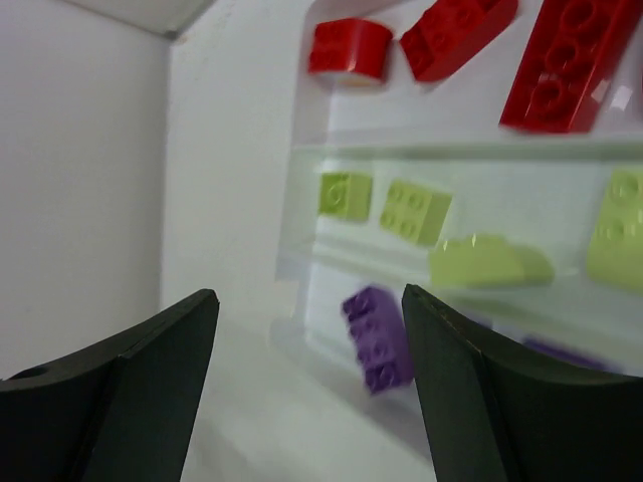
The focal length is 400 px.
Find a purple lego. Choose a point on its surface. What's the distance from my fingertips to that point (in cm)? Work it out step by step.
Where the fingertips would meet: at (309, 295), depth ≈ 14.9 cm
Purple lego: at (372, 311), depth ≈ 25.6 cm
Ahead = object depth − fingertip depth = 25.6 − 14.9 = 10.7 cm
Right of the fingertips ≈ 3.7 cm
Down from the fingertips ≈ 2.4 cm
Total distance = √(ahead² + right² + down²) = √(10.7² + 3.7² + 2.4²) = 11.6 cm
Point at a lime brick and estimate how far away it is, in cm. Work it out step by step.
Position in the image: (414, 213)
Edges: (385, 204), (443, 222)
Size in pixels = √((443 − 385)² + (222 − 204)²) = 61 px
Real size ≈ 3.7 cm
Distance from the camera = focal length × real size / size in pixels = 400 × 3.7 / 61 = 24.3 cm
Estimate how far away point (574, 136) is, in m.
0.17
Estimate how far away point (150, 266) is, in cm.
68.8
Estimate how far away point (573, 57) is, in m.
0.17
